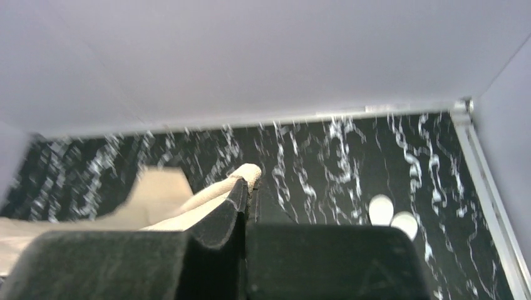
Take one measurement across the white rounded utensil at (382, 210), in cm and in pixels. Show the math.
Physical size ≈ 4.5 cm
Opposite edges: (369, 210), (393, 210)
Size in the image = 393 - 369 = 24 px
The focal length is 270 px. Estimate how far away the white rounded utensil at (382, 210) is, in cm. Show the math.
Distance = focal length × physical size / size in the image = 270 × 4.5 / 24 = 50.6 cm
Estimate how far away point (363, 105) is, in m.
0.636
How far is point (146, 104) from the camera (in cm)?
65.0
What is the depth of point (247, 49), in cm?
50.5
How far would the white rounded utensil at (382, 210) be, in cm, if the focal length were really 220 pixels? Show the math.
Distance = focal length × physical size / size in the image = 220 × 4.5 / 24 = 41.2 cm
